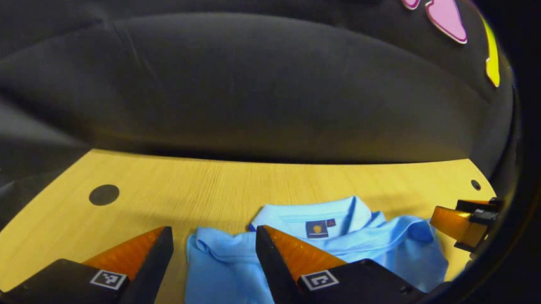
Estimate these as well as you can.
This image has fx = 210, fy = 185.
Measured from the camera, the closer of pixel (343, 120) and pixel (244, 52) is pixel (244, 52).
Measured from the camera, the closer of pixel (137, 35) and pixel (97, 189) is pixel (137, 35).
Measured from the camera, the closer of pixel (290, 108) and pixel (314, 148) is pixel (290, 108).
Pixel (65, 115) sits 23 cm from the camera.
